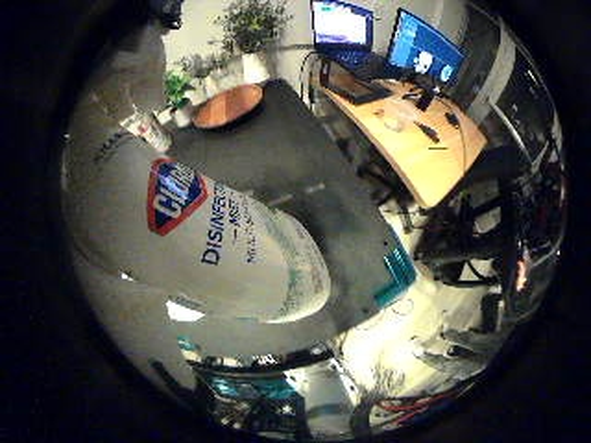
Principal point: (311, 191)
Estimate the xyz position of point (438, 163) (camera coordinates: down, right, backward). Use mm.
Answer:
(-81, 428, -368)

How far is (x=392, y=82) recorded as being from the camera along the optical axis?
686 millimetres

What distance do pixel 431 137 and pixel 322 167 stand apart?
1.564ft

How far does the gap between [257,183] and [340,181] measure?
0.600 feet

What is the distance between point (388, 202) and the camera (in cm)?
111.0

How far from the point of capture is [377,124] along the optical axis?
42.6cm

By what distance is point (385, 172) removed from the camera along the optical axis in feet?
3.983

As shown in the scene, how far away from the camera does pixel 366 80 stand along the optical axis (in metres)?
0.349

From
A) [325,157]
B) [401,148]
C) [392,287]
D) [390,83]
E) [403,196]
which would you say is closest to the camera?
[392,287]

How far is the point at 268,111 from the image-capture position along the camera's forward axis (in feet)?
1.376

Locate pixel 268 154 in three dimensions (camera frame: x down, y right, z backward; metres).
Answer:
(-0.082, -0.112, -0.332)

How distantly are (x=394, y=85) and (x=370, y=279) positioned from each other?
998mm

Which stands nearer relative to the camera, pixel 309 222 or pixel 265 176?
pixel 309 222

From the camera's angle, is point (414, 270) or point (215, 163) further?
point (215, 163)

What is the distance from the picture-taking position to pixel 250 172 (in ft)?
0.999

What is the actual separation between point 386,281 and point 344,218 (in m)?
0.149

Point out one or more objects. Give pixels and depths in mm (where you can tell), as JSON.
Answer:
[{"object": "wooden desk", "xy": [416, 139], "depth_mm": 412}, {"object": "white spray bottle", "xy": [194, 222]}, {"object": "black chair", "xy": [471, 213]}, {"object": "dark grey table", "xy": [305, 148], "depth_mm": 344}, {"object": "round brown plate", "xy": [228, 106], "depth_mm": 386}]

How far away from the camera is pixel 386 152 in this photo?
37.3 cm
